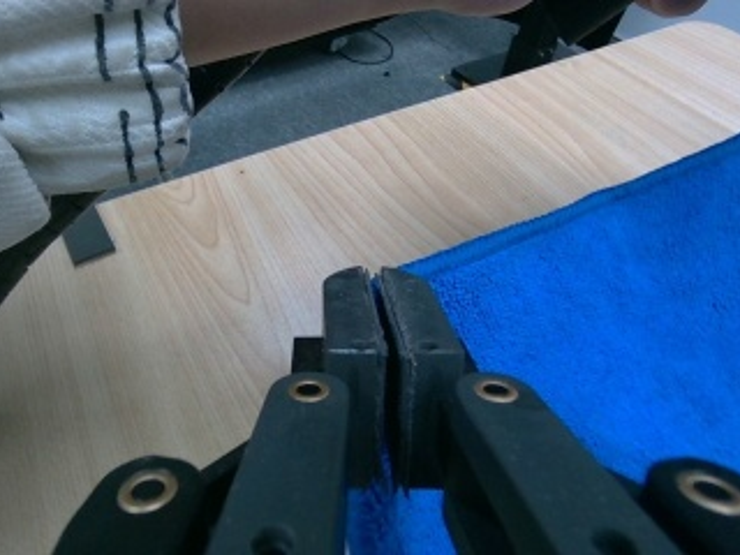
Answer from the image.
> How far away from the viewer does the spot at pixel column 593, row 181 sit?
30.7 cm, roughly.
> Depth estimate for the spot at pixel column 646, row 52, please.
Close to 41.5 cm.
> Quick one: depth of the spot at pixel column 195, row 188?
I'd say 27.6 cm.
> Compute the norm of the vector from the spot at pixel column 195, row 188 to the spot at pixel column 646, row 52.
Best guess: 36.9 cm.
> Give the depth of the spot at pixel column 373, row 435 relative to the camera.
8.0 cm from the camera.
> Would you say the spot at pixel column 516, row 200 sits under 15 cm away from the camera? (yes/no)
No.
